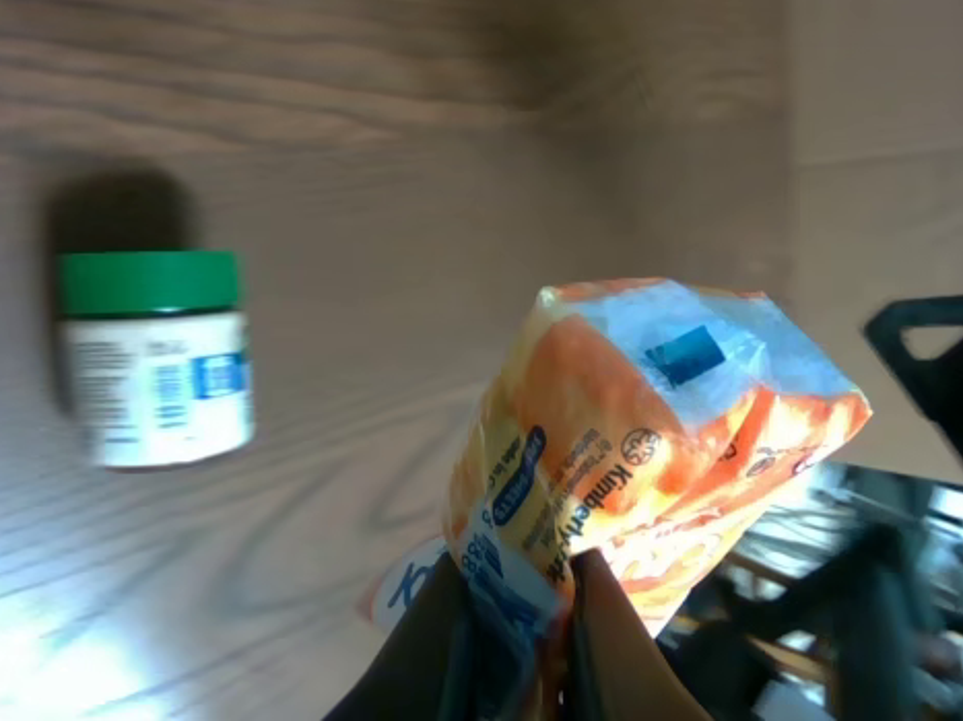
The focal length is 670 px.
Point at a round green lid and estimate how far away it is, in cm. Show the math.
Location: (114, 281)
Opposite edges: (148, 253), (150, 313)
Span in pixels = sqrt((150 - 148)**2 + (313 - 253)**2) = 60 px
True span ~ 2.2 cm
Distance = focal length * true span / span in pixels = 670 * 2.2 / 60 = 24.6 cm
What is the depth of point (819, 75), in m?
0.81
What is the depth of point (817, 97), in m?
0.82
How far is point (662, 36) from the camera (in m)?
0.61
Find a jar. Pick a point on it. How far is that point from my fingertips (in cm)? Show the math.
Where the fingertips would meet: pixel (499, 587), depth ~ 9.5 cm
Jar: pixel (151, 301), depth ~ 24.7 cm
Forward = object depth - fingertip depth = 24.7 - 9.5 = 15.2 cm
Right of the fingertips ~ -13.1 cm
Down from the fingertips ~ -5.2 cm
Distance = sqrt(forward**2 + right**2 + down**2) = sqrt(15.2**2 + (-13.1)**2 + (-5.2)**2) = 20.7 cm
